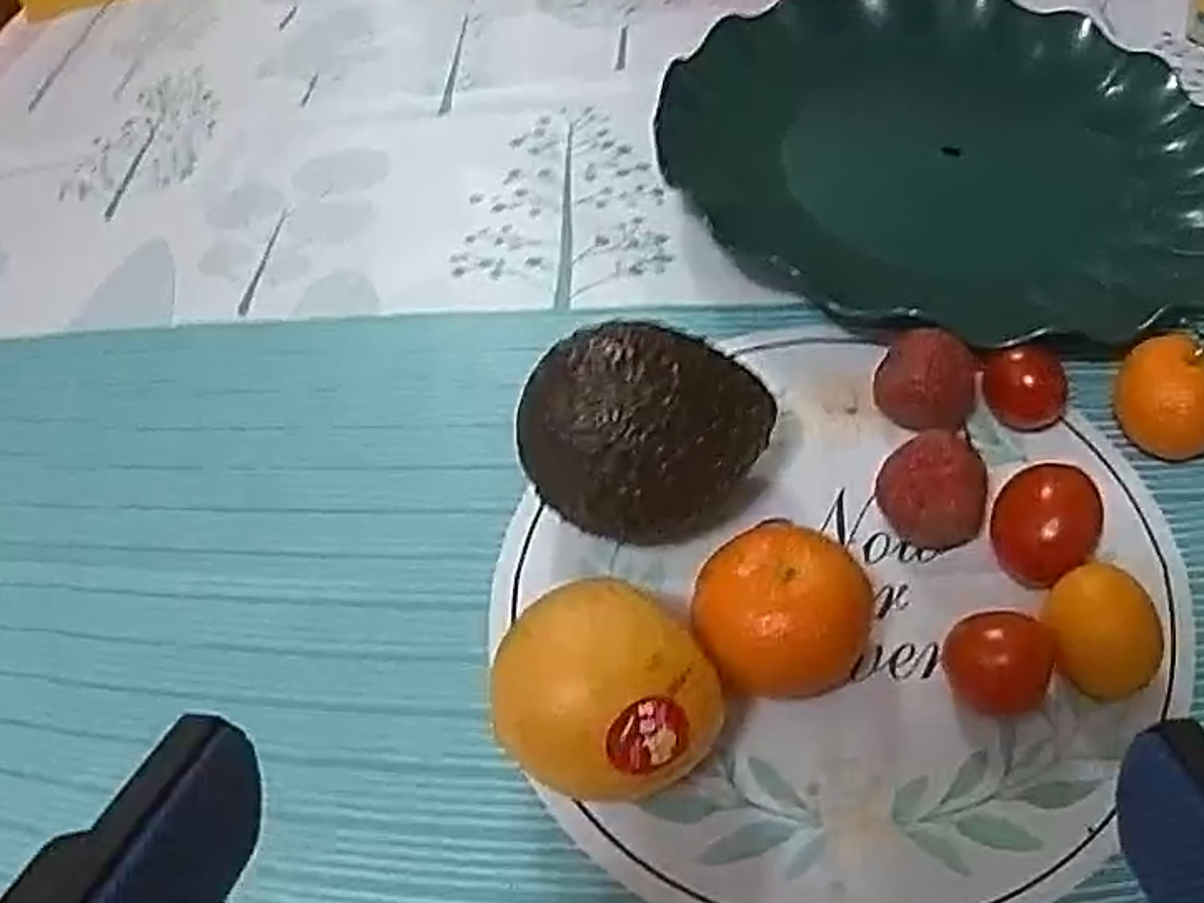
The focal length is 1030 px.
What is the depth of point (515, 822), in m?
0.250
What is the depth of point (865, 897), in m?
0.233
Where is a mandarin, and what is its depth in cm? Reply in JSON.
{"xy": [785, 610], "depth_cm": 24.8}
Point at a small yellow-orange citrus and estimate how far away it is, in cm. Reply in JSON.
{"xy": [1104, 630], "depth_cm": 24.7}
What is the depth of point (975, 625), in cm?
25.5
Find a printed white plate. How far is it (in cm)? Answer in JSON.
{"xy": [851, 860], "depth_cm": 23.9}
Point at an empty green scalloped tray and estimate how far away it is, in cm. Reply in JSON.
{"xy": [1184, 110], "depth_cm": 39.5}
